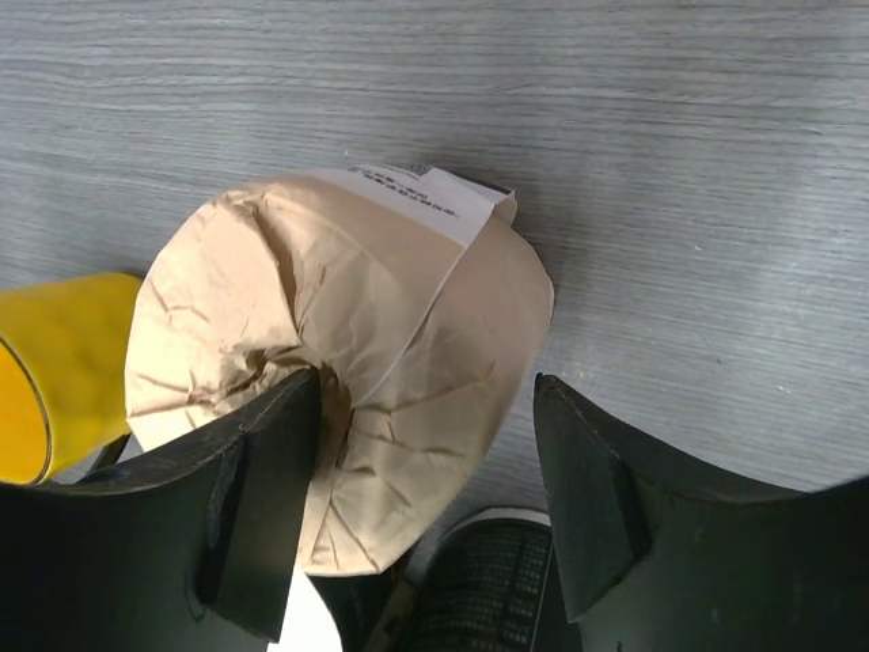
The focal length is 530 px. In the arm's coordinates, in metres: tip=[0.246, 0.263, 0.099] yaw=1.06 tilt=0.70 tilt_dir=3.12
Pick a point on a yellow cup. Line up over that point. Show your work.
Yellow cup: pixel (64, 332)
Spot straight below the gripper: (426, 389)
Gap right in the image: about -0.178 m
Gap up in the image: about -0.008 m (measured parallel to the ground, though from here the point appears above the landing spot)
Image right, in the arm's axes = (cos(yaw), sin(yaw)) = (cos(1.06), sin(1.06)) = (0.489, 0.872)
Image up, in the arm's axes = (-sin(yaw), cos(yaw)) = (-0.872, 0.489)
Move = gap right * image right + gap up * image up = -0.178 * (0.489, 0.872) + (-0.008) * (-0.872, 0.489) = (-0.080, -0.159) m
New position = tip + move = (0.246, 0.263) + (-0.080, -0.159) = (0.166, 0.104) m
Length of the move = sqrt((-0.080)^2 + (-0.159)^2) = 0.178 m
Already lined up (within 0.02 m)? 0.178 >= 0.02, so no
